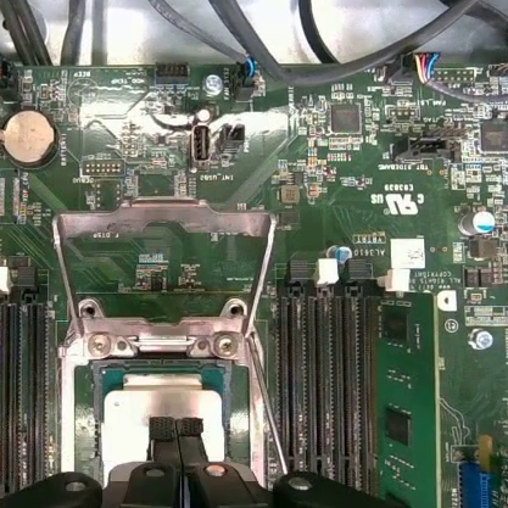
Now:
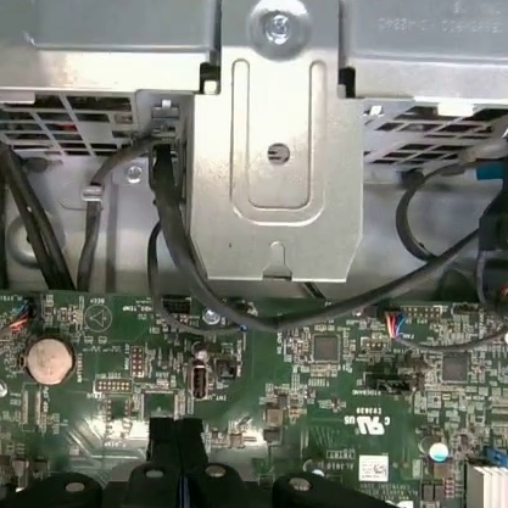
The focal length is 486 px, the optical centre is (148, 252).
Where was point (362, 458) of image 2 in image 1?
[394, 242]
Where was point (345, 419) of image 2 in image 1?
[372, 198]
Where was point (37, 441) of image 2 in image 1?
[15, 235]
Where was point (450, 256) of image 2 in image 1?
out of view
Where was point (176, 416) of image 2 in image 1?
[176, 198]
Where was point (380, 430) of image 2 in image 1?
[413, 210]
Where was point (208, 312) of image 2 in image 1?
[209, 79]
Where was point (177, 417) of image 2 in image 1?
[178, 199]
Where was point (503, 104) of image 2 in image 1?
out of view
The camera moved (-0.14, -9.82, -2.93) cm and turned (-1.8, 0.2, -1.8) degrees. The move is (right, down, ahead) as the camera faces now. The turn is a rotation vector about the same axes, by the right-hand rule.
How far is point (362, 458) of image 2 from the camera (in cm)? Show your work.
Same point in image 1: (394, 242)
Lens distortion: small
Without the rotation = (394, 242) rotated by (1.8, -0.2, 1.8) degrees = (393, 234)
Parallax in y = 234 - 458 = -224 px
Pixels from centre = 234 - 252 = -18 px
Depth = (focal length × move down - pixels from centre × move ahead) / parallax = (486 × (-9.82) - (-18) × (-2.93)) / (-224) = (-4772.52 - 52.74) / (-224) = -4825.26 / (-224) = 21.5 cm
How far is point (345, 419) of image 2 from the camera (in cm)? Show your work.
Same point in image 1: (372, 198)
Lens distortion: small
Without the rotation = (372, 198) rotated by (1.8, -0.2, 1.8) degrees = (373, 190)
Parallax in y = 190 - 419 = -229 px
Pixels from centre = 190 - 252 = -62 px
Depth = (focal length × move down - pixels from centre × move ahead) / parallax = (486 × (-9.82) - (-62) × (-2.93)) / (-229) = (-4772.52 - 181.66) / (-229) = -4954.18 / (-229) = 21.6 cm
